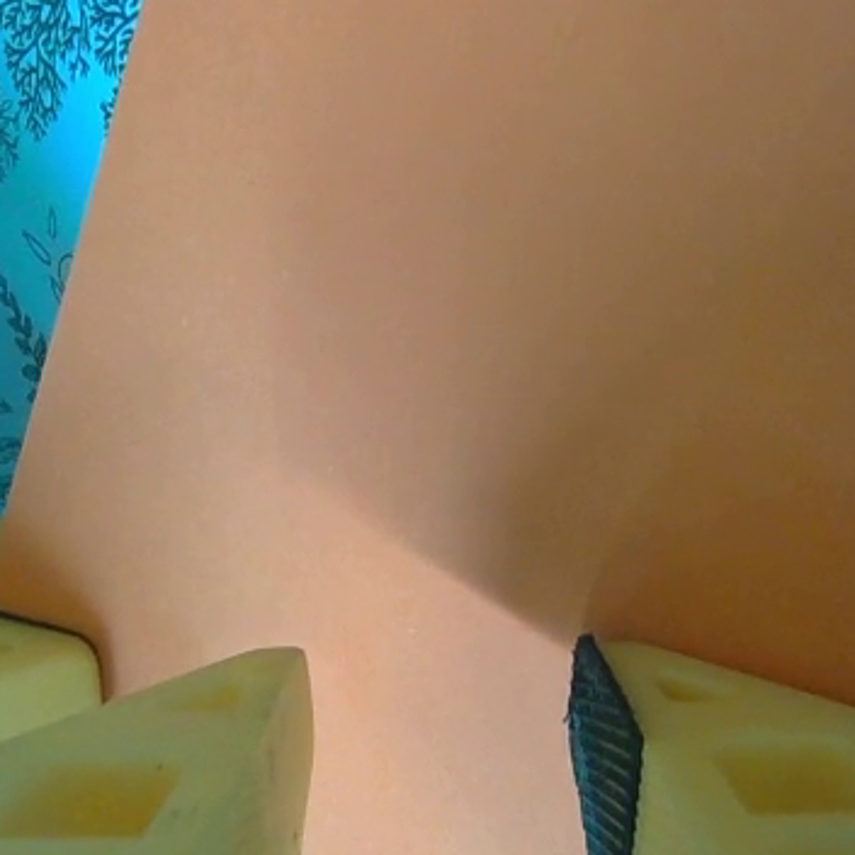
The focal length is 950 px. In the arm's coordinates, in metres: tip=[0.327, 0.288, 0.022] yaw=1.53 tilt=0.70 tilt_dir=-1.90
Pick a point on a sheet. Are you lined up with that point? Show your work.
Sheet: at (625, 178)
Going straight down, the gripper lands at: (498, 647)
Offset right in the image ≈ 0.013 m
Offset up in the image ≈ 0.050 m
Image right, in the arm's axes = (cos(yaw), sin(yaw)) = (cos(1.53), sin(1.53)) = (0.041, 0.999)
Image up, in the arm's axes = (-sin(yaw), cos(yaw)) = (-0.999, 0.041)
Move = offset right × image right + offset up × image up = 0.013 × (0.041, 0.999) + 0.050 × (-0.999, 0.041) = (-0.049, 0.015) m
Goal = tip + move = (0.327, 0.288) + (-0.049, 0.015) = (0.278, 0.303) m
Distance to move = √((-0.049)² + 0.015²) = 0.051 m
Lined up (within 0.02 m)? 0.051 ≥ 0.02, so no
